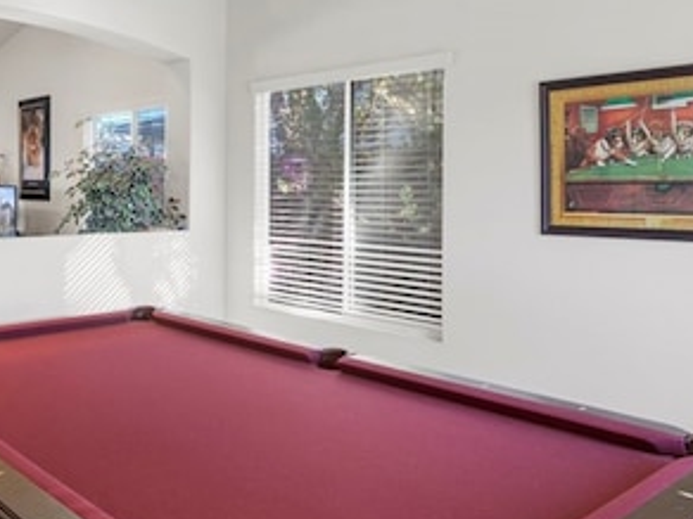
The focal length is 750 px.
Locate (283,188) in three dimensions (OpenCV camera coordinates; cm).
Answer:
(-41, -46, 472)

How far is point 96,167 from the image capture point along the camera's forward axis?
5061 millimetres

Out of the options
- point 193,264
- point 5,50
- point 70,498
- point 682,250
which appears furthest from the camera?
point 5,50

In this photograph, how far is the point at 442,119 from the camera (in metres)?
3.81

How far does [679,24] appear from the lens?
3040 mm

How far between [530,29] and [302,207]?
69.6 inches

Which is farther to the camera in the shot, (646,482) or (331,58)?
(331,58)

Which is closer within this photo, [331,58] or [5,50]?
[331,58]

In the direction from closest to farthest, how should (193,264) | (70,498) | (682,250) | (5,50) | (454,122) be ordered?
(70,498) → (682,250) → (454,122) → (193,264) → (5,50)

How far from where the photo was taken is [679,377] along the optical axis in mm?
3190

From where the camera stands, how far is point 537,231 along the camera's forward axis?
3522 millimetres

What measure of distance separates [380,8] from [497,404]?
2.59m

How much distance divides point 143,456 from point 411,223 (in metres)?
2.57

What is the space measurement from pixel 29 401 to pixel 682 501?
161cm

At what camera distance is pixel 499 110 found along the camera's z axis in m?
3.58

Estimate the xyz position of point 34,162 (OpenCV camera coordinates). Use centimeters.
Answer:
(-302, -94, 687)

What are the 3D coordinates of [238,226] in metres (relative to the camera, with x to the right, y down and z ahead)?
(-0.73, -0.23, 4.91)

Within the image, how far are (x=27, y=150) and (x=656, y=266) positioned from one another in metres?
5.85

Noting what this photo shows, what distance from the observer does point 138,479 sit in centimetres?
160

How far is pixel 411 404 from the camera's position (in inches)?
86.9

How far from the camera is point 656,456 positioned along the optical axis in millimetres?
1866

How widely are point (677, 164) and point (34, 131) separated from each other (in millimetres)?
5770

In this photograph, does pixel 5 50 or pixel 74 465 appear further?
pixel 5 50
